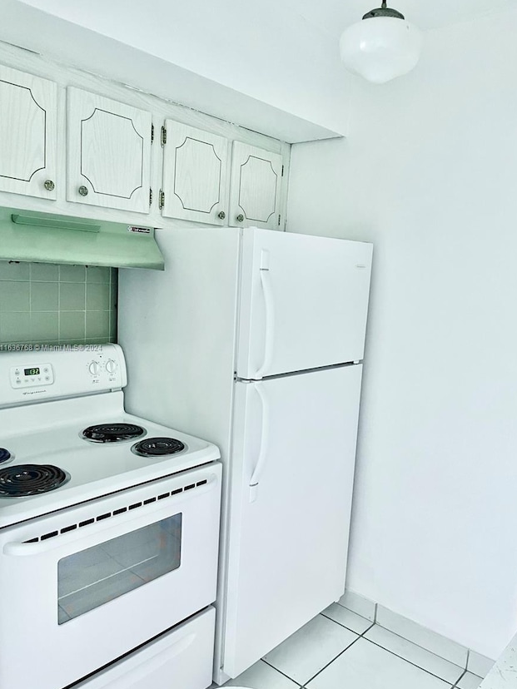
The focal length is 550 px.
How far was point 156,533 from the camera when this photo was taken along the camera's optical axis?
5.81ft

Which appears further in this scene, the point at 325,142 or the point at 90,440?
the point at 325,142

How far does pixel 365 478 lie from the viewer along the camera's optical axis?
251 cm

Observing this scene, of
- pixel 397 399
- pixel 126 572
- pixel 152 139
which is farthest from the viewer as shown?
pixel 397 399

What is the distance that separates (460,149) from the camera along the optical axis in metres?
2.13

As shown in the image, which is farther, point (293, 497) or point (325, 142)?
point (325, 142)

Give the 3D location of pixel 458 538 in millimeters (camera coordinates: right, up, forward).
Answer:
(804, -783, 2215)

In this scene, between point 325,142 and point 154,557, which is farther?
point 325,142

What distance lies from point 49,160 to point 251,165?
0.97 metres

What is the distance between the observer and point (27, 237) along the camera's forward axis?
1.70 metres

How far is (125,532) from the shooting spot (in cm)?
164

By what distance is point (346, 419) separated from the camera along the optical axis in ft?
7.74

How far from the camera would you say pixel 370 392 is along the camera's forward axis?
2.46m

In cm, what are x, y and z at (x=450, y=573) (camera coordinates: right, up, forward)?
(79, -94, 225)

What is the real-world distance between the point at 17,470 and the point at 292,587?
119 cm

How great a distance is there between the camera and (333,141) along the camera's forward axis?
98.7 inches

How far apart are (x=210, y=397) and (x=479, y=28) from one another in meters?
1.68

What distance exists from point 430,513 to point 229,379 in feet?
3.54

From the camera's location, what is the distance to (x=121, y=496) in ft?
5.30

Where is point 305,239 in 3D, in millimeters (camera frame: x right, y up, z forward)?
(170, 378, 1984)

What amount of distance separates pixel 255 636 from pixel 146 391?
102 centimetres

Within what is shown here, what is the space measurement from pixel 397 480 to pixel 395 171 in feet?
4.33

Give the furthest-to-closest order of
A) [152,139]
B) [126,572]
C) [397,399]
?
1. [397,399]
2. [152,139]
3. [126,572]
